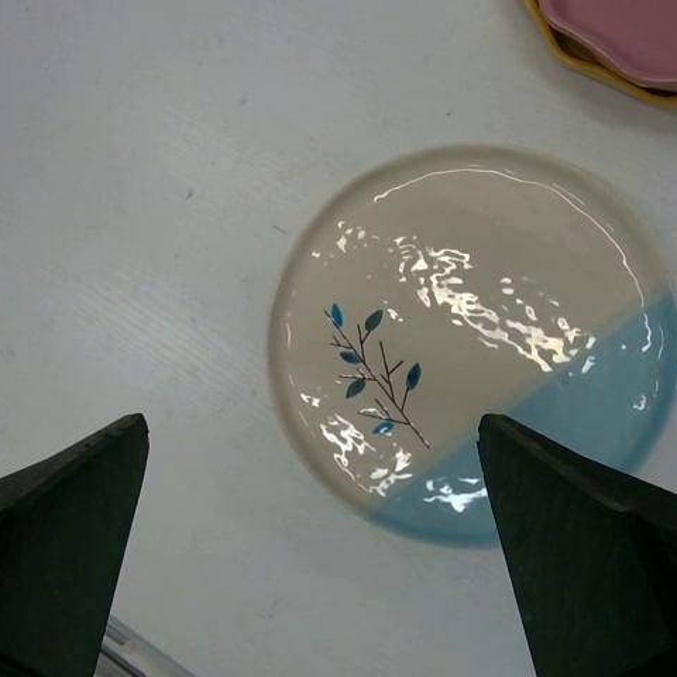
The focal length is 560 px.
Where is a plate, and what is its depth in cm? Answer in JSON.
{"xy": [474, 281], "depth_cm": 30.0}
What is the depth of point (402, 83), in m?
0.309
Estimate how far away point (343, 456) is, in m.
0.317
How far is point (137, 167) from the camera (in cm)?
35.0
